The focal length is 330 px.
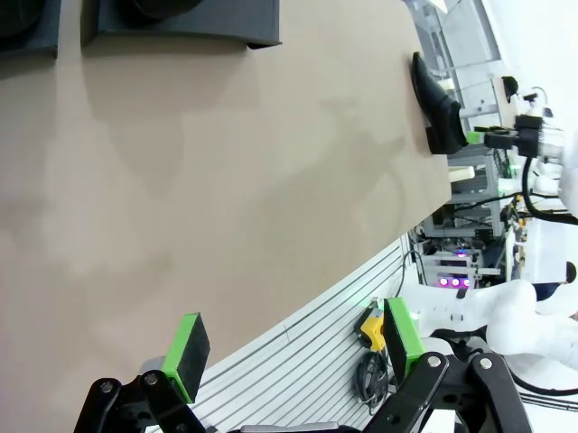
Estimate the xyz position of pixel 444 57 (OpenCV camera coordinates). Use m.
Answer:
(1.729, -1.840, 3.080)

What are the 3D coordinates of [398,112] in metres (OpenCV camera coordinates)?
(0.237, -0.239, 0.667)

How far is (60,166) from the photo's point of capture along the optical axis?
0.247 meters

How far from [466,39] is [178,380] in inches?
154.46

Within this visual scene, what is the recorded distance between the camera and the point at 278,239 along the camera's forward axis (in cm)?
42.8

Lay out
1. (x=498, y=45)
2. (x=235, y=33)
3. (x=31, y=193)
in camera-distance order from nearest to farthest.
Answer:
(x=31, y=193)
(x=235, y=33)
(x=498, y=45)

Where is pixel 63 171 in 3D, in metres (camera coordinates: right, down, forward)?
(-0.207, -0.046, 0.249)

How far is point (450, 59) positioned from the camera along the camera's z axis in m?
3.048

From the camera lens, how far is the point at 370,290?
0.814 metres

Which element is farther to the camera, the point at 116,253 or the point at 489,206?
the point at 489,206

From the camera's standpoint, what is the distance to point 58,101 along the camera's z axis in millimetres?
240

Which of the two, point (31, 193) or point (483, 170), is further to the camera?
point (483, 170)

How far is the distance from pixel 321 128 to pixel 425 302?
1.859 ft

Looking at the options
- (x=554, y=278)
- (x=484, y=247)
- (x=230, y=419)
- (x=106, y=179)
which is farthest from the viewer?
(x=484, y=247)

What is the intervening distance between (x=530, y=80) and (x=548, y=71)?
0.790ft

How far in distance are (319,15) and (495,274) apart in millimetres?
2467

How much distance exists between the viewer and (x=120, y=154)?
11.34 inches

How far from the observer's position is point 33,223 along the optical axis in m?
0.230

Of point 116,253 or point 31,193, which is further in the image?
point 116,253

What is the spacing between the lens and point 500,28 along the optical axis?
2.506m

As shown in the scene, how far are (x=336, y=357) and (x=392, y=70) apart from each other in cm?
67.2

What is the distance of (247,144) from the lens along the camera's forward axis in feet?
1.294

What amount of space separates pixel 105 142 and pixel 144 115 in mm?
52
